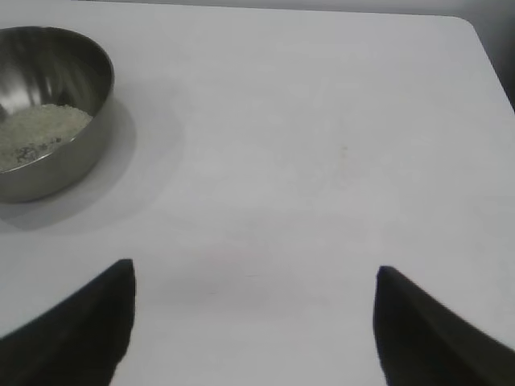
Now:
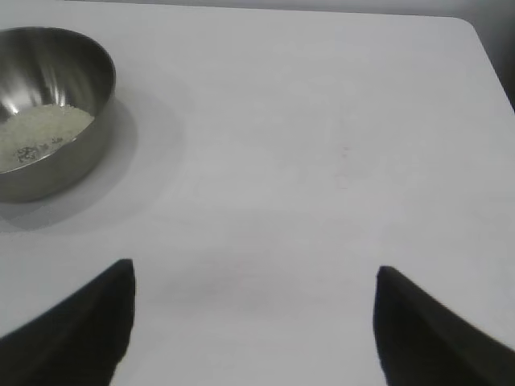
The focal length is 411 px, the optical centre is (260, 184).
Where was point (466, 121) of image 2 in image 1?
[465, 120]
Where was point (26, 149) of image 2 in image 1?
[25, 149]
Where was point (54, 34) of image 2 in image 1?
[52, 34]
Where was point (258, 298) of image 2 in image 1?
[257, 298]
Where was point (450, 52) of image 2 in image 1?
[449, 52]
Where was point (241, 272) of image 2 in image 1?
[239, 272]
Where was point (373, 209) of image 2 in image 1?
[372, 209]
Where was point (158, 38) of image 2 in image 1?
[157, 38]
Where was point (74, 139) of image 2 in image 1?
[72, 139]
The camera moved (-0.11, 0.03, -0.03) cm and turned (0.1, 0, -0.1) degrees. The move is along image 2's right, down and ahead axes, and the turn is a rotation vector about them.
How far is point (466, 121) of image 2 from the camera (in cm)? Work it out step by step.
Match in image 1: (465, 120)
Lens distortion: small
Without the rotation = (465, 120) rotated by (-0.1, 0, 0.1) degrees = (465, 121)
Parallax in x = 465 - 466 = -1 px, too small to triangulate
Depth ~ 46.8 cm
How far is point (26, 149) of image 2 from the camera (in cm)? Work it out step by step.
Match in image 1: (25, 149)
Lens distortion: small
Without the rotation = (25, 149) rotated by (-0.1, 0, 0.1) degrees = (25, 149)
Parallax in x = 25 - 26 = -1 px, too small to triangulate
Depth ~ 43.6 cm
